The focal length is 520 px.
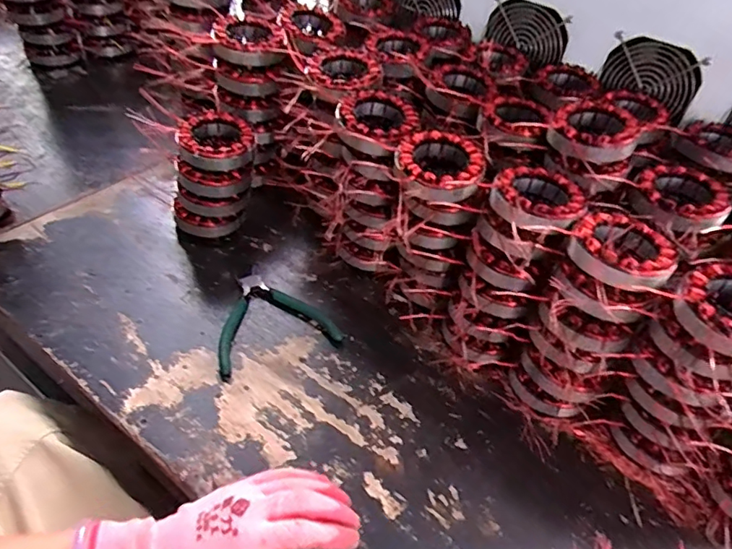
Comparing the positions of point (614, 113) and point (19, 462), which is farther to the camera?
point (614, 113)

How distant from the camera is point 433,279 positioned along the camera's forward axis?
0.591 meters

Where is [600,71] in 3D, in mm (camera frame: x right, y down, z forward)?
(304, -261, 691)

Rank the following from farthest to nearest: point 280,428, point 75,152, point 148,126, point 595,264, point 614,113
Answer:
point 75,152 > point 148,126 > point 614,113 > point 280,428 > point 595,264

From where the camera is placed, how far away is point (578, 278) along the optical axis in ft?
1.480

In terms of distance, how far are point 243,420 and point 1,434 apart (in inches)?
8.31

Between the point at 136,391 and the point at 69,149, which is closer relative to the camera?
the point at 136,391

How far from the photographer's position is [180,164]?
24.35 inches

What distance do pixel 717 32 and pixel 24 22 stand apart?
105.8cm

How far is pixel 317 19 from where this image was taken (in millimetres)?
730

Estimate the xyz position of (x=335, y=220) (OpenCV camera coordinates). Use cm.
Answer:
(-3.4, -6.0, 59.8)

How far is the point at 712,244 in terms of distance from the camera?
510 millimetres

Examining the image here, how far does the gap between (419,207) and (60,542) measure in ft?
1.331

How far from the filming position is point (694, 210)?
483 mm

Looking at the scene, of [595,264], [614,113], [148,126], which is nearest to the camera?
[595,264]

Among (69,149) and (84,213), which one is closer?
(84,213)

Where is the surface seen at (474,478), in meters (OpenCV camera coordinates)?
(0.101, 0.190, 0.467)

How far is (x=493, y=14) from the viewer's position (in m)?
0.737

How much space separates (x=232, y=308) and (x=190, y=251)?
0.378 feet

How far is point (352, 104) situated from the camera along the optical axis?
563 mm

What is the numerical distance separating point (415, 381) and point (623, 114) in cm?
35.4

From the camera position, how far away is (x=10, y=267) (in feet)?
1.942

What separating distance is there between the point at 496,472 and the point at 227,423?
257 millimetres
